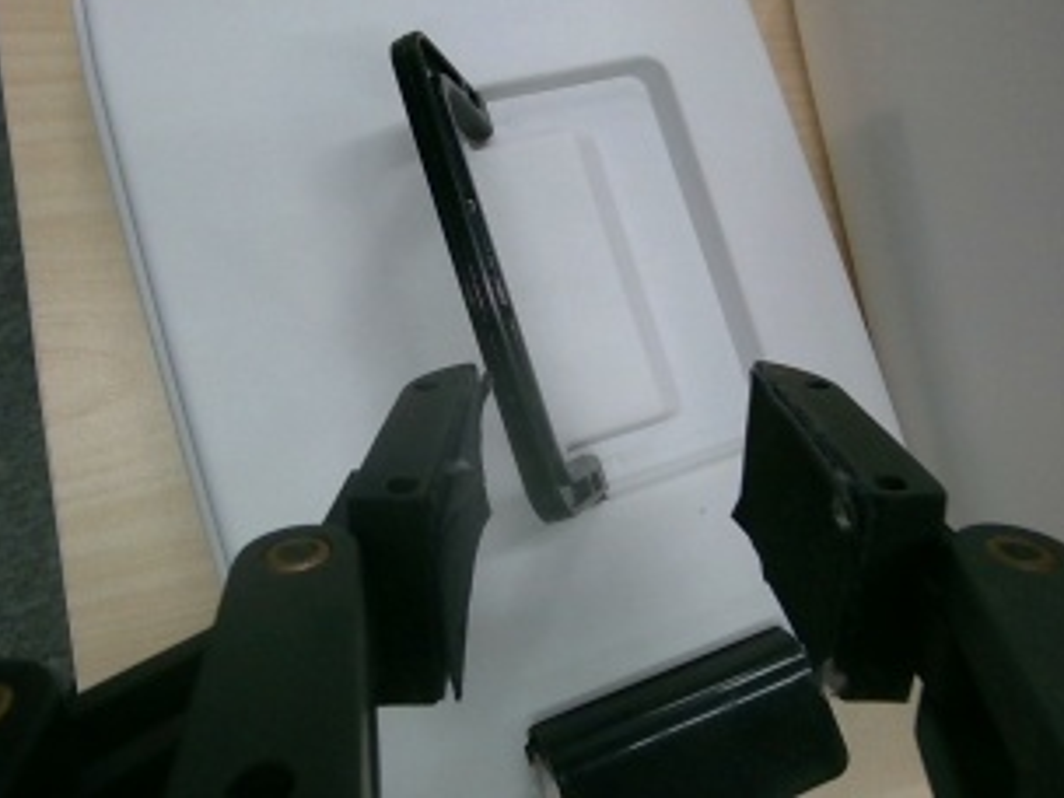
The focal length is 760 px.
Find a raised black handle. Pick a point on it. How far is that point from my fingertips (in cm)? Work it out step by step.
Where the fingertips would meet: at (607, 428), depth ≈ 11.4 cm
Raised black handle: at (484, 288), depth ≈ 14.9 cm
Forward = object depth − fingertip depth = 14.9 − 11.4 = 3.5 cm
Right of the fingertips ≈ -2.1 cm
Down from the fingertips ≈ -2.5 cm
Distance = √(forward² + right² + down²) = √(3.5² + (-2.1)² + (-2.5)²) = 4.8 cm
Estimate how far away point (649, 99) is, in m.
0.210
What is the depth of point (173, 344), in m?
0.175
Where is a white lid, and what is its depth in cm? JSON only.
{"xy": [274, 222], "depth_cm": 18.2}
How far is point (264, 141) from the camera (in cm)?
18.4
